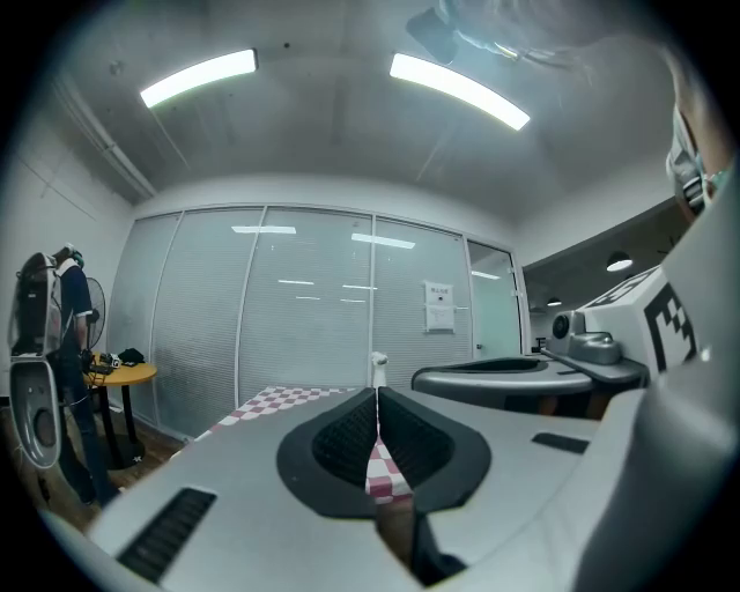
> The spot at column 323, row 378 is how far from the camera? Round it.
128 centimetres
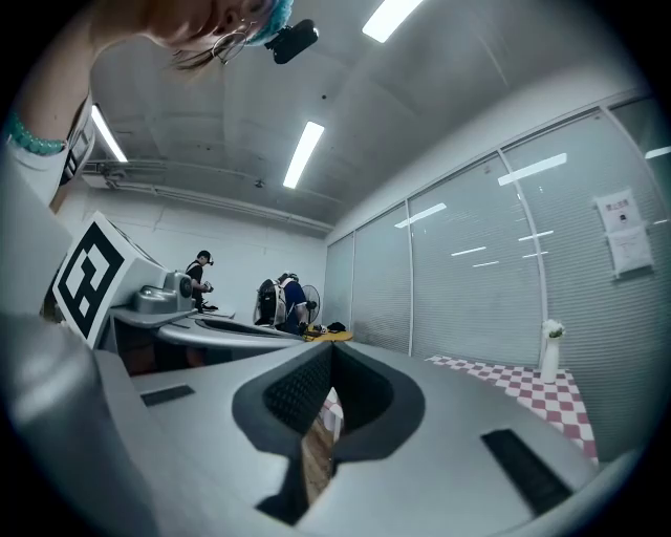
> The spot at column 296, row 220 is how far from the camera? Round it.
309 centimetres
